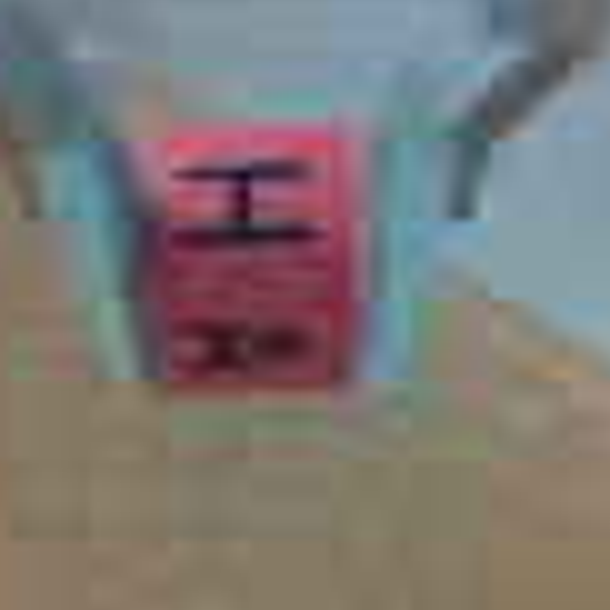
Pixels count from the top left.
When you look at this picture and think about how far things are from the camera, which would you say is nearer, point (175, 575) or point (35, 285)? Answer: The closer one is point (175, 575).
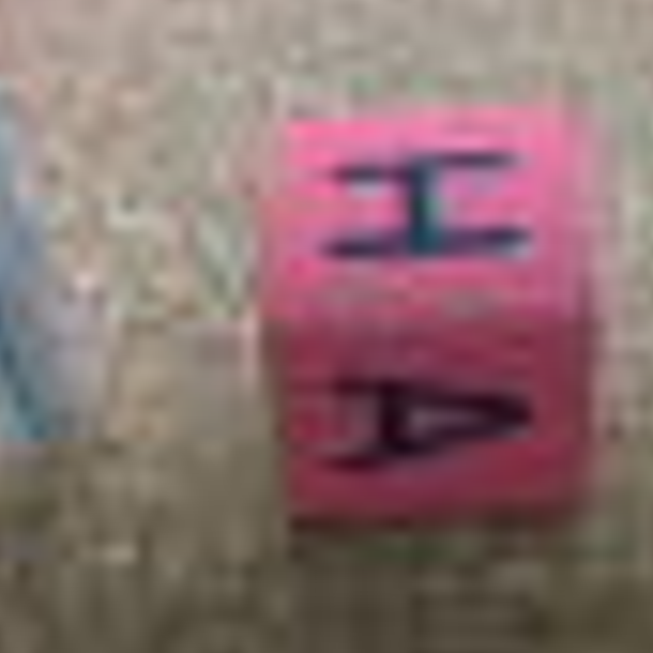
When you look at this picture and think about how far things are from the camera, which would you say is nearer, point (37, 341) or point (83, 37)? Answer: The closer one is point (37, 341).
